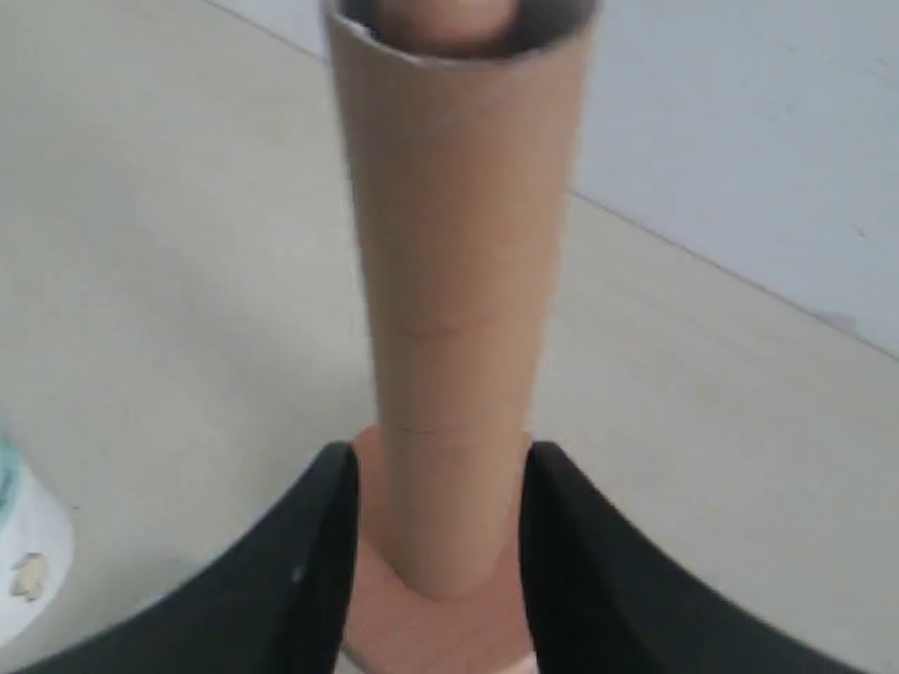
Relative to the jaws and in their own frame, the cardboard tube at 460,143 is 3 mm to the right, 56 mm up and 25 mm forward.
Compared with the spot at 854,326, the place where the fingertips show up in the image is lower.
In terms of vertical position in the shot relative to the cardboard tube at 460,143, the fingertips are further down.
